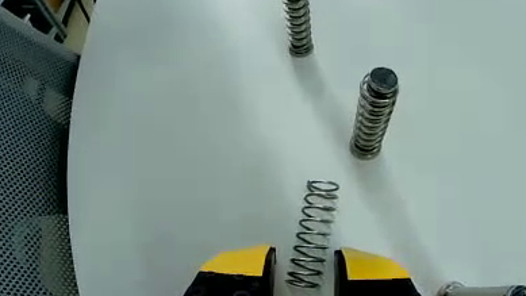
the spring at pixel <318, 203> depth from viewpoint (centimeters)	13.6
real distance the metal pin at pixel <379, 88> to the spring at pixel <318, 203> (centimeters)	6.6
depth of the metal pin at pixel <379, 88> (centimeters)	10.4
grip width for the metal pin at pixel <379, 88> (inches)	0.6
